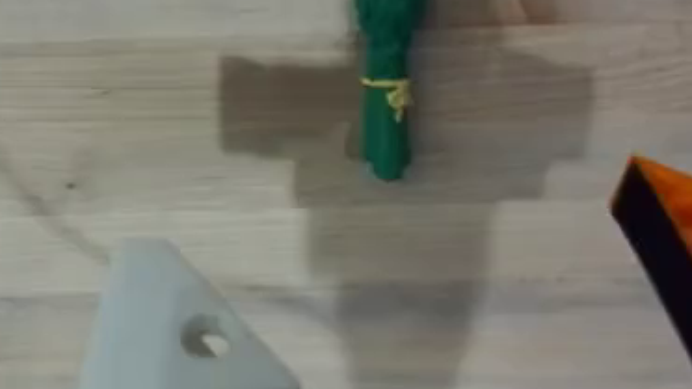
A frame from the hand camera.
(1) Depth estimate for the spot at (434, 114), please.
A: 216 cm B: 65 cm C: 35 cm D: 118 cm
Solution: C: 35 cm
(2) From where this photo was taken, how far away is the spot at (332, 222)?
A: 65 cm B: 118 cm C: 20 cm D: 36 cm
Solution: D: 36 cm
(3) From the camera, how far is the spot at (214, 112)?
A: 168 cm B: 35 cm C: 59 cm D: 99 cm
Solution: B: 35 cm
